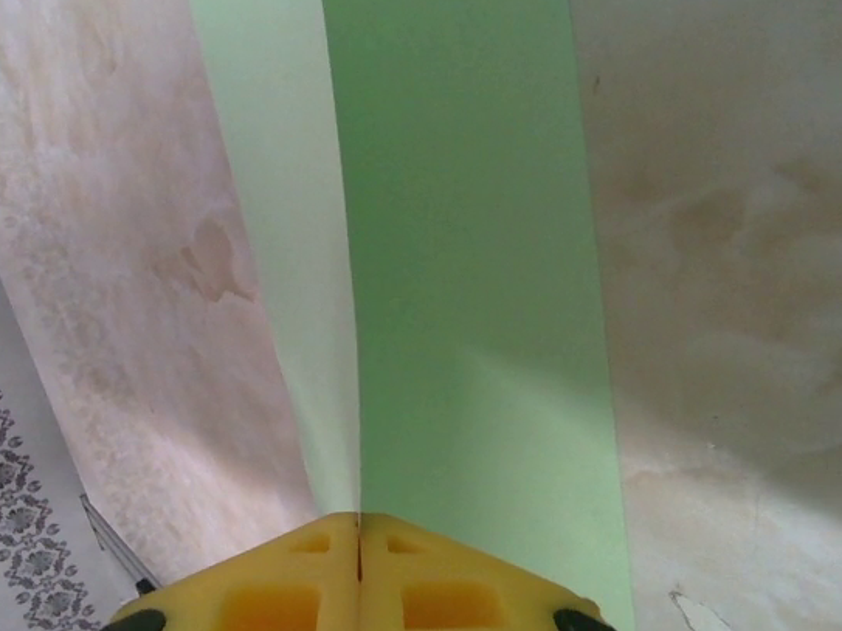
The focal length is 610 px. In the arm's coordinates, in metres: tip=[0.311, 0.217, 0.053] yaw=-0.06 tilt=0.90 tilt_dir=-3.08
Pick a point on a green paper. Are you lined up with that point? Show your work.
Green paper: at (492, 448)
Spot straight below the gripper: (522, 432)
Offset right in the image ≈ -0.006 m
Offset up in the image ≈ -0.008 m
Image right, in the arm's axes = (cos(yaw), sin(yaw)) = (cos(-0.06), sin(-0.06)) = (0.998, -0.060)
Image up, in the arm's axes = (-sin(yaw), cos(yaw)) = (0.060, 0.998)
Move = offset right × image right + offset up × image up = -0.006 × (0.998, -0.060) + (-0.008) × (0.060, 0.998) = (-0.006, -0.008) m
Target = tip + move = (0.311, 0.217) + (-0.006, -0.008) = (0.305, 0.209) m
Length of the move = √((-0.006)² + (-0.008)²) = 0.010 m
Lined up (within 0.02 m)? 0.010 < 0.02, so yes
